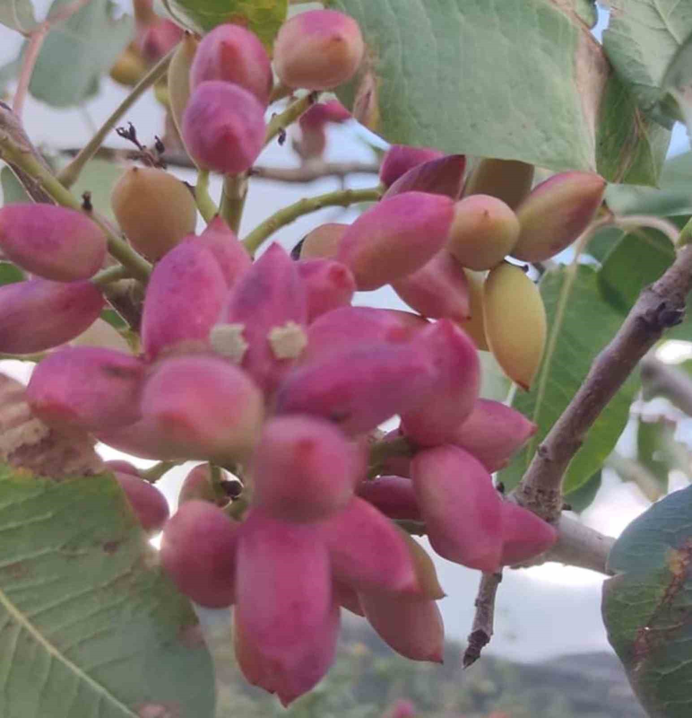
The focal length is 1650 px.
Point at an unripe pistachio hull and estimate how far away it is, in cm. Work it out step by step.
Position in the image: (515, 322)
Endpoints: (505, 262), (526, 390)
Size in the image = √((526 − 505)² + (390 − 262)²) = 130 px
Physical size ≈ 2.0 cm
Depth = focal length × physical size ÷ size in the image = 1650 × 2.0 ÷ 130 = 25.4 cm
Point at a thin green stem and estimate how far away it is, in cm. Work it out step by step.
Position in the image: (306, 210)
Endpoints: (244, 238), (379, 186)
Size in the image = √((379 − 244)² + (238 − 186)²) = 145 px
Physical size ≈ 2.4 cm
Depth = focal length × physical size ÷ size in the image = 1650 × 2.4 ÷ 145 = 27.3 cm
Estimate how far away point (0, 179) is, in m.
0.37
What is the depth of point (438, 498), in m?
0.22
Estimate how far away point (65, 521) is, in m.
0.24
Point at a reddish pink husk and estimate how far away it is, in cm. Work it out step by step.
Position in the image: (284, 606)
Endpoints: (275, 520), (290, 702)
Size in the image = √((290 − 275)² + (702 − 520)²) = 183 px
Physical size ≈ 2.2 cm
Depth = focal length × physical size ÷ size in the image = 1650 × 2.2 ÷ 183 = 19.8 cm
